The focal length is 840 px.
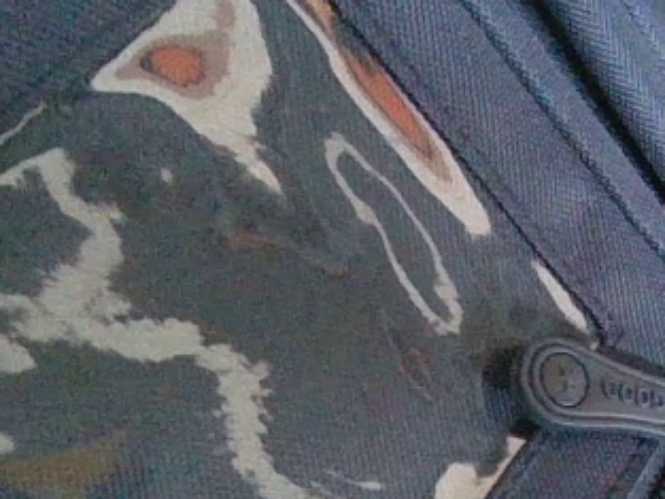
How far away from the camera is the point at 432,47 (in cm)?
13.2

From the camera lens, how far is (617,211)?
0.481 feet

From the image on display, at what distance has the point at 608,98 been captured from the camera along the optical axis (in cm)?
15.0

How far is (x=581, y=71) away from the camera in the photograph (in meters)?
0.149

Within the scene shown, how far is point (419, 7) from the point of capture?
0.132m

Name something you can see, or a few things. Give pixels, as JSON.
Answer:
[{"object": "glossy clear plastic window", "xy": [168, 317]}]

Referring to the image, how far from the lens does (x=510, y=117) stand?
0.454 ft

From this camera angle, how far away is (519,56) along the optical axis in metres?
0.140

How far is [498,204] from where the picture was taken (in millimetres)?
134
